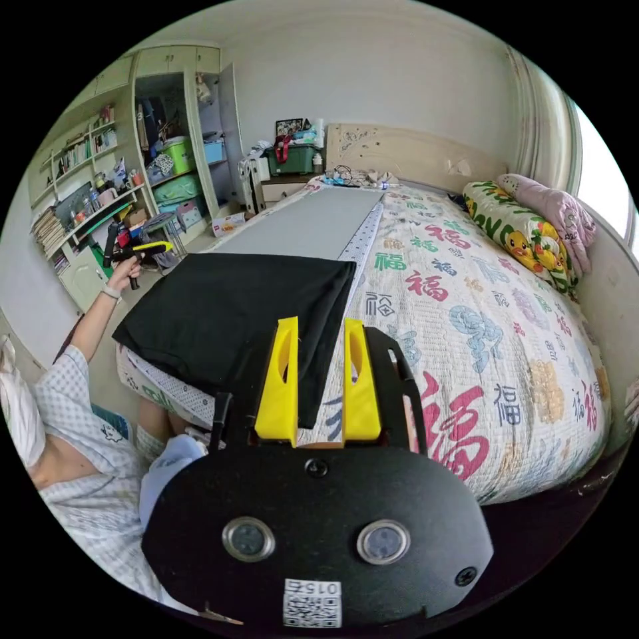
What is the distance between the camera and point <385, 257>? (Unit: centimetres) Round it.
It's roughly 55 cm from the lens.
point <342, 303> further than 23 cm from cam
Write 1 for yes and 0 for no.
1
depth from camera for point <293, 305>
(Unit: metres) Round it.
About 0.40 m from the camera.
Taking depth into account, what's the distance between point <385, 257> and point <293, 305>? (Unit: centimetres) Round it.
Best guess: 35 cm.
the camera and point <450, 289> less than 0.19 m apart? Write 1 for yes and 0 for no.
0
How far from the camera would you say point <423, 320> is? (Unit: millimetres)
Estimated at 385 mm.
